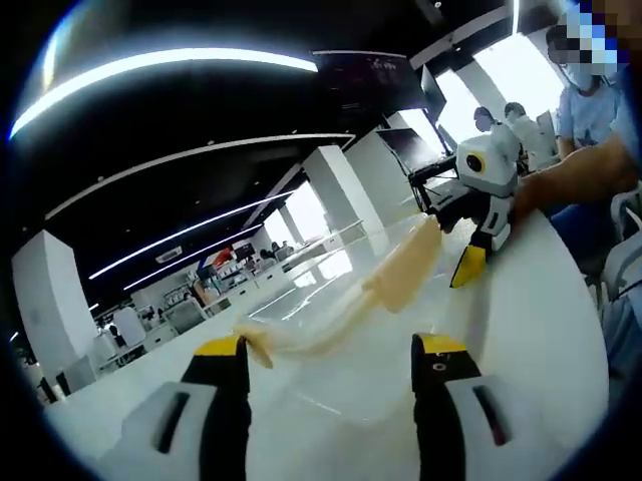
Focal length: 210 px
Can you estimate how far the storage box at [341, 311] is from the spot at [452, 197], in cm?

25.1

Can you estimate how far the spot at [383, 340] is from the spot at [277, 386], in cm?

11.6

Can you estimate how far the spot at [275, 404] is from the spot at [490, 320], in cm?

19.2

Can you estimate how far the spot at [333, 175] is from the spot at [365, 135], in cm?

144.2

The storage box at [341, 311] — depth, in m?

0.093

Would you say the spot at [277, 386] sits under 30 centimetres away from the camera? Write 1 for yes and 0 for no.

1

